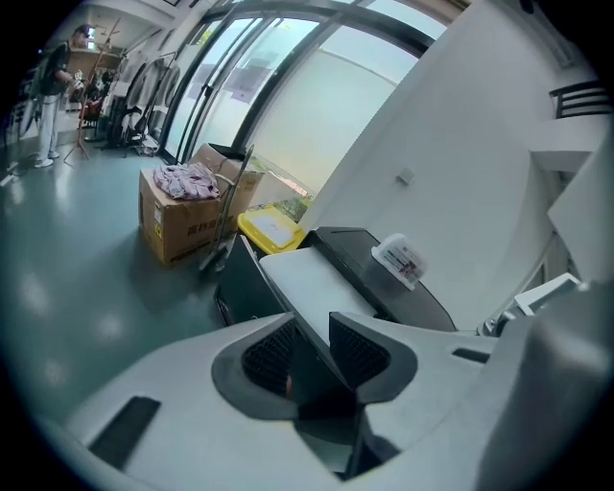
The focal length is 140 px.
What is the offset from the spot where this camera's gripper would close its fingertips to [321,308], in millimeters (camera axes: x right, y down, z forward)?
(7, 23, 50)

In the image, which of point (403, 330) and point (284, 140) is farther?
point (284, 140)

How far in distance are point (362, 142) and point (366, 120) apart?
16.27 inches

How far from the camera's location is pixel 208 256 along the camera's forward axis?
768mm

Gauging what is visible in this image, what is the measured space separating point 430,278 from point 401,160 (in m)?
0.86

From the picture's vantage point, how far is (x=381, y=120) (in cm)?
64.1

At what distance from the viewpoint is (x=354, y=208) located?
86.1cm

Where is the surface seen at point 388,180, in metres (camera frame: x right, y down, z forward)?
(0.472, -0.371, 0.762)

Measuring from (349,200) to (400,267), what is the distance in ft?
1.97

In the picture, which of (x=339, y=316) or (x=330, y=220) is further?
(x=330, y=220)

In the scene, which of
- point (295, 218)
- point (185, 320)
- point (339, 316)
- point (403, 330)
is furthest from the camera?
point (295, 218)

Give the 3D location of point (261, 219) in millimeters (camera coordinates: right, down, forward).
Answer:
(-261, -132, 772)

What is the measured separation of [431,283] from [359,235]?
36.81 inches

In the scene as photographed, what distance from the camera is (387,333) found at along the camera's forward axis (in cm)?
6.6

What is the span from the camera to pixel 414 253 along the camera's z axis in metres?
0.33

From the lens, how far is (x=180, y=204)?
0.57 metres

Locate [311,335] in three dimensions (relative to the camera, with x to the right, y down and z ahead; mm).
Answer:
(3, 95, 134)

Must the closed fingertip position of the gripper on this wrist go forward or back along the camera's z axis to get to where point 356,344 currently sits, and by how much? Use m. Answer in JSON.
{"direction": "back", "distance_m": 0.031}

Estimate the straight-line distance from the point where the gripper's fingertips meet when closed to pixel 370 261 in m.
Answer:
0.26

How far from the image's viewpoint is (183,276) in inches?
28.31

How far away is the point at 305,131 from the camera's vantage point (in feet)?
3.41

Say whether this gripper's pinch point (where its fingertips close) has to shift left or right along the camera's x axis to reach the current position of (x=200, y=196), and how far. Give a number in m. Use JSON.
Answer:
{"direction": "left", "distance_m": 0.591}

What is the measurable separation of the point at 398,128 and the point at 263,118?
3.783 ft

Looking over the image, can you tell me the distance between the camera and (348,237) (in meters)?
0.38

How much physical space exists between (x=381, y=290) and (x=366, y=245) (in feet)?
0.67

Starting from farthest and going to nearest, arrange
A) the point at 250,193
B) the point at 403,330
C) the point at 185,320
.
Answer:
1. the point at 250,193
2. the point at 185,320
3. the point at 403,330

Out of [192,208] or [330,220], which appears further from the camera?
[330,220]
